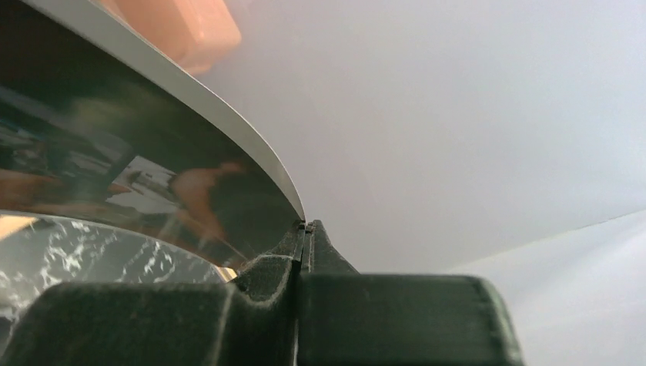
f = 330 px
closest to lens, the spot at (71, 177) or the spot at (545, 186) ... the spot at (71, 177)
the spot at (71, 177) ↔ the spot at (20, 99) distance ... 0.040 metres
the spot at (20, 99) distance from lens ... 0.105 metres
